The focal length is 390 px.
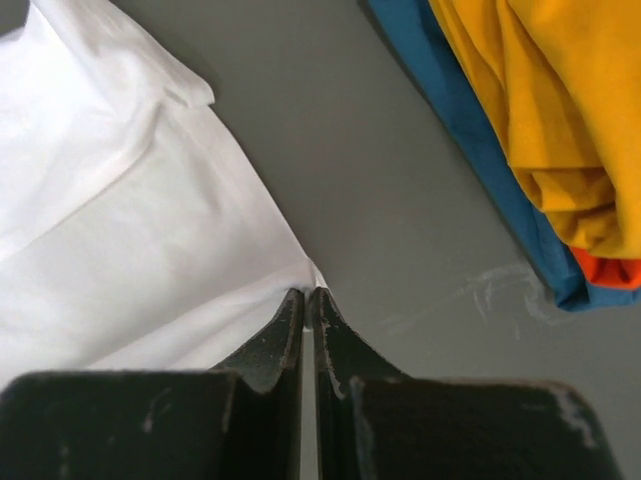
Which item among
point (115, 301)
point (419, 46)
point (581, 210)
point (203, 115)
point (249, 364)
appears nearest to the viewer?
point (249, 364)

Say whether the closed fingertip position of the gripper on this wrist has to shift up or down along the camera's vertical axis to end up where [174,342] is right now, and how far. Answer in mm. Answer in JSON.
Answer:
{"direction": "down", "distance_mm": 40}

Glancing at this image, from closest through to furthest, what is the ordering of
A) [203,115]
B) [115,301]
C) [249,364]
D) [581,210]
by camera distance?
[249,364]
[581,210]
[203,115]
[115,301]

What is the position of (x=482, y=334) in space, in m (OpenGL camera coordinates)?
(0.101, -0.057, -0.243)

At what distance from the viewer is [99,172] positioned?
0.235 meters

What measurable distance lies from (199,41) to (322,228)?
0.129 meters

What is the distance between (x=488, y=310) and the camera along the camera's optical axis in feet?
0.790

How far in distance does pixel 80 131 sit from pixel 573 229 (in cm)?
27.1

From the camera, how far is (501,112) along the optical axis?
0.181 m

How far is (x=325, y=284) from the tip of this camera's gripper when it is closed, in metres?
0.091

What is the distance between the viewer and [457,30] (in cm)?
18.1

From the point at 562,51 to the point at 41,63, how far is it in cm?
26.8

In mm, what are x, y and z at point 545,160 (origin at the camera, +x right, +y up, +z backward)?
(99, 36, -171)

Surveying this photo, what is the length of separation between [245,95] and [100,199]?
0.109 metres

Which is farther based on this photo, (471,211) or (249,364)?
(471,211)

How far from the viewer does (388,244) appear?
0.777ft

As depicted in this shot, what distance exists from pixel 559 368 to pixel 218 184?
24.0cm

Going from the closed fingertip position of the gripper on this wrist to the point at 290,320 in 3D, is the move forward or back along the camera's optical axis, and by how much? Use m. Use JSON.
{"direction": "back", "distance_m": 0.042}

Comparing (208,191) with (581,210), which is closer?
(581,210)

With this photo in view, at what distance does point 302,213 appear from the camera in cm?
23.6

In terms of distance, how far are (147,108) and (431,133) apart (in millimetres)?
160

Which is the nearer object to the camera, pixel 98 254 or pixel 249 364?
pixel 249 364

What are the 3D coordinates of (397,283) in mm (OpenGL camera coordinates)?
(47, -25, -240)

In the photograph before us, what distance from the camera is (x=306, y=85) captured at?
22.4 cm

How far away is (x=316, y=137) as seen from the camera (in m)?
0.229

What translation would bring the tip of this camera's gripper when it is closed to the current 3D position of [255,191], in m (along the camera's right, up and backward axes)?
(-0.034, 0.050, -0.080)

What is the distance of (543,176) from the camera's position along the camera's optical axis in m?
0.174
